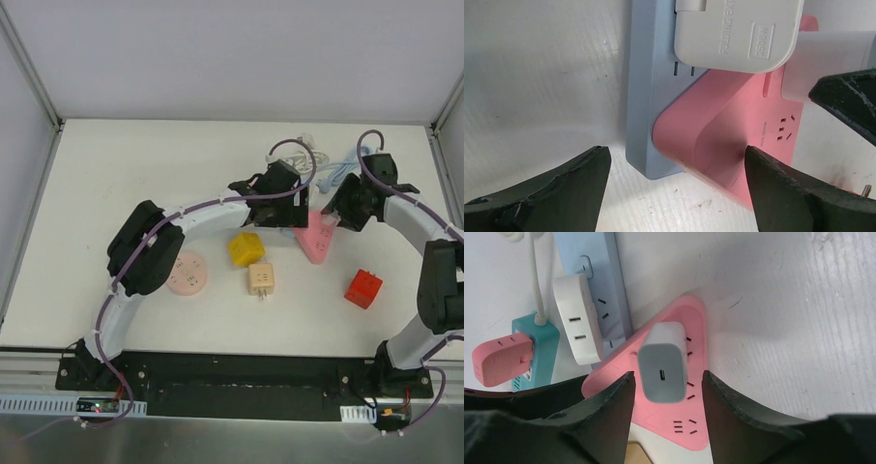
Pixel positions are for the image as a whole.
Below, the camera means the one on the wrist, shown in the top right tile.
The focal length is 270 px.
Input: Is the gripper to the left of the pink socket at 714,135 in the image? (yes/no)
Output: yes
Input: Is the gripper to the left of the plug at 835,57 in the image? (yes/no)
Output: yes
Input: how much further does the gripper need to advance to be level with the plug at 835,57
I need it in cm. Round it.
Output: 4 cm
